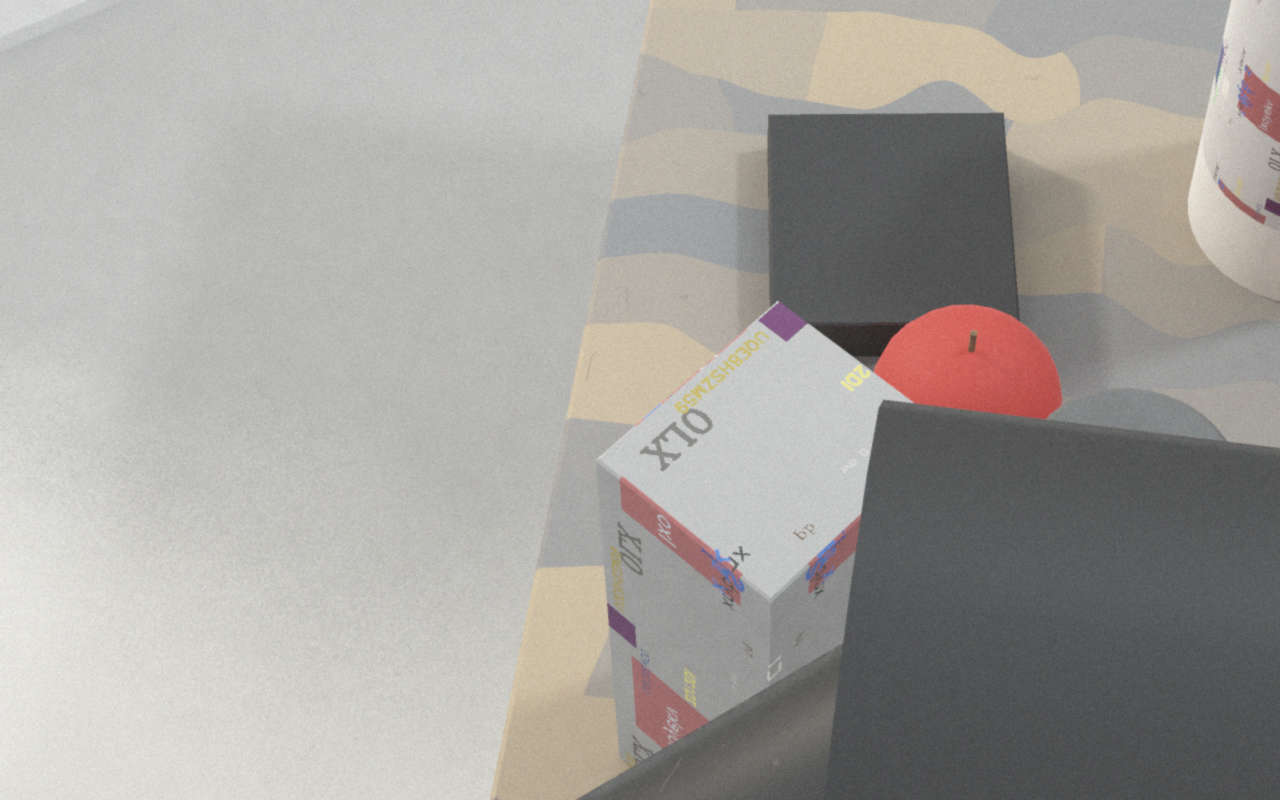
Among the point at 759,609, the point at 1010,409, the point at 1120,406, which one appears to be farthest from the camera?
the point at 1010,409

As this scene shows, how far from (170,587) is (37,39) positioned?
507 mm

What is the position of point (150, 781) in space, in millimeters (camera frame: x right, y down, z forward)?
(-311, 242, 1733)

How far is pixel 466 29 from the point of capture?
207.8 cm

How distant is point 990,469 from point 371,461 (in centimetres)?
147.0

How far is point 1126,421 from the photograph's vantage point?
853 mm

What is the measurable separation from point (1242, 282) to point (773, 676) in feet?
1.103

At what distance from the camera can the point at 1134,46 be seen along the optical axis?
43.55 inches

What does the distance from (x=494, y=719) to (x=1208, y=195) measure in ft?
2.741

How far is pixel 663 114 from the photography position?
1.094 meters

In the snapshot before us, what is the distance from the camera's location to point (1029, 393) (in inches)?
37.32

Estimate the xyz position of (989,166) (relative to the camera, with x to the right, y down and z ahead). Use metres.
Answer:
(0.134, -0.089, 1.046)

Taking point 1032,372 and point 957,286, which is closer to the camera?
point 1032,372

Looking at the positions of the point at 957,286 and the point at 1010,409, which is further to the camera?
the point at 957,286

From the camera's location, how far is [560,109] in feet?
6.665

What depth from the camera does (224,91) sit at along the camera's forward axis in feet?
6.729

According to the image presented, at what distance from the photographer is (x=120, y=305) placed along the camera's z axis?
1.943 metres

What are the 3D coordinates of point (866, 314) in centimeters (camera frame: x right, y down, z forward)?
(8.4, -3.2, 100.9)

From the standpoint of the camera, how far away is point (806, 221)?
1.034 meters

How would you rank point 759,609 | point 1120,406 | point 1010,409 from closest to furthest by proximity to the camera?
point 759,609 < point 1120,406 < point 1010,409

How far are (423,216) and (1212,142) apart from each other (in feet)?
3.409

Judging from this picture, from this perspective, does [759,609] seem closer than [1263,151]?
Yes

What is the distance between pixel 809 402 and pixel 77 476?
1162 millimetres
